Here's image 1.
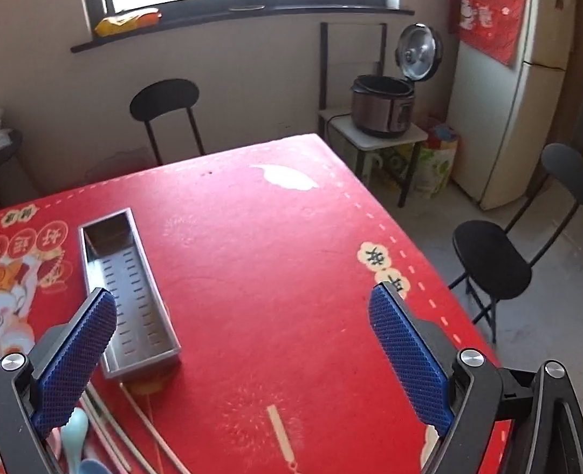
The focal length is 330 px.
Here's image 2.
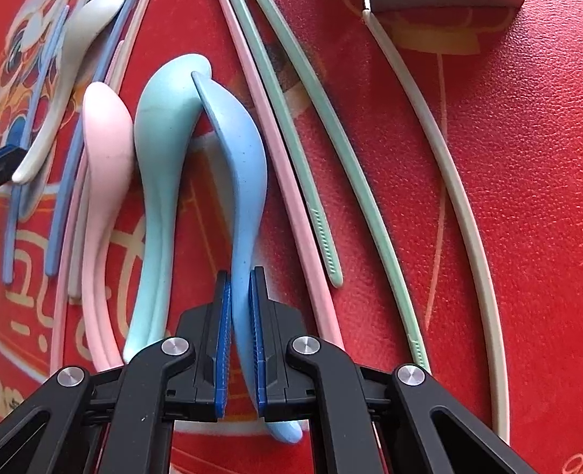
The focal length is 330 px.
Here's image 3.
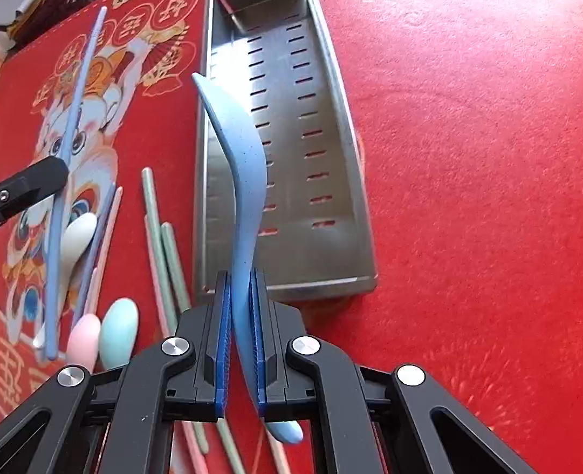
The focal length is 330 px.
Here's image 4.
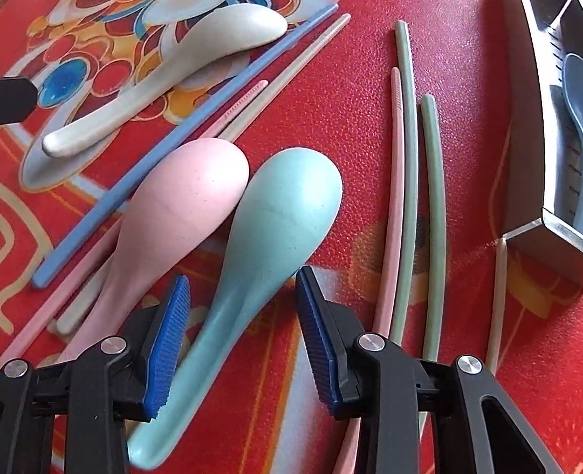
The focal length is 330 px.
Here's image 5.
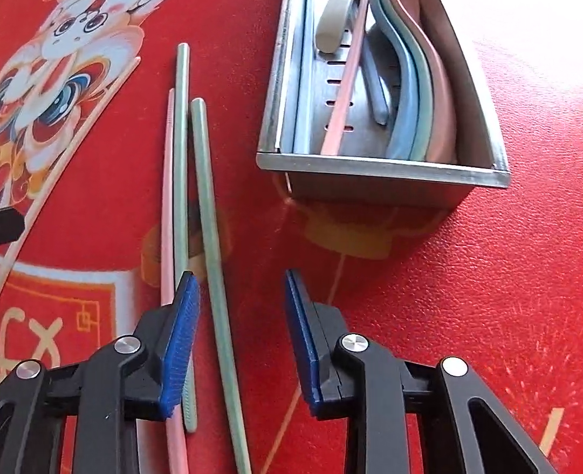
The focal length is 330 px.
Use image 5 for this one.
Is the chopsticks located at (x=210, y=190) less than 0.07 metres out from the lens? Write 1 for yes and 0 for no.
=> 0
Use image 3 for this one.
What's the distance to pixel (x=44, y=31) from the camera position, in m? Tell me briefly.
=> Roughly 0.566 metres.
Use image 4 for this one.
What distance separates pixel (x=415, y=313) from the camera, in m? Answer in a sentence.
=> That's 0.130 metres.
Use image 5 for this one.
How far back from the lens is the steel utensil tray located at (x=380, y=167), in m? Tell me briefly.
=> Maybe 0.111 metres.
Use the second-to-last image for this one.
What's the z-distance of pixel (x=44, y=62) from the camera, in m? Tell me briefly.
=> Looks like 0.154 metres.
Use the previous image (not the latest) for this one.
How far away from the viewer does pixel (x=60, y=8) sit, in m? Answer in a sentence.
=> I'd say 0.168 metres.
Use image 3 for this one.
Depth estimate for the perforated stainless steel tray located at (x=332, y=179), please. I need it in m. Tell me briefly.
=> Maybe 0.208 metres.
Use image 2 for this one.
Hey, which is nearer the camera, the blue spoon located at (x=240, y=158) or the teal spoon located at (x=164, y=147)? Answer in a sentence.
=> It's the blue spoon.
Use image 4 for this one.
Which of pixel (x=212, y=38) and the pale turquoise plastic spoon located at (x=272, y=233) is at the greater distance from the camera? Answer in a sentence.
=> The more distant is pixel (x=212, y=38).
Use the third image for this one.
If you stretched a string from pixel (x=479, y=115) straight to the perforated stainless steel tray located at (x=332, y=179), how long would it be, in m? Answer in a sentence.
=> I'd say 0.111 metres.
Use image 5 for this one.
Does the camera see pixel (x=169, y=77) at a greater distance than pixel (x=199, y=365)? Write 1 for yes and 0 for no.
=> 1
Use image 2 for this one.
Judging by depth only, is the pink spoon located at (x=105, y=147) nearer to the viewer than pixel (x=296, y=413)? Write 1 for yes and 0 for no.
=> 0
